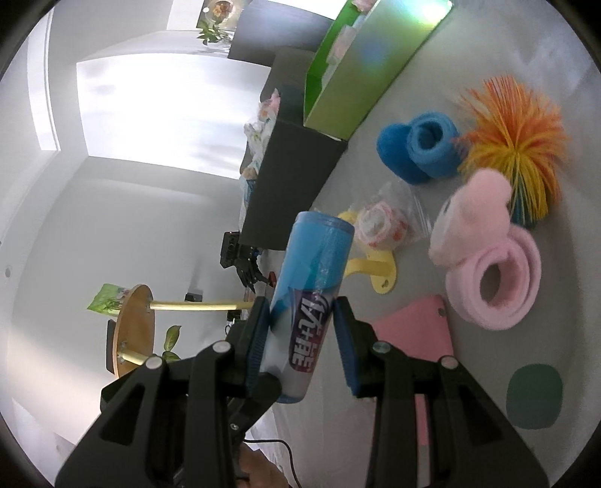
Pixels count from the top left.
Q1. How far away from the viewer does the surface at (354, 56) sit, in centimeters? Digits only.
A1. 19

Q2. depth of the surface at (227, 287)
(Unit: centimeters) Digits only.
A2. 119

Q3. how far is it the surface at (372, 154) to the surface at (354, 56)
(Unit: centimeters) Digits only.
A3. 12

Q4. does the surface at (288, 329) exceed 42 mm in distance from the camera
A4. yes

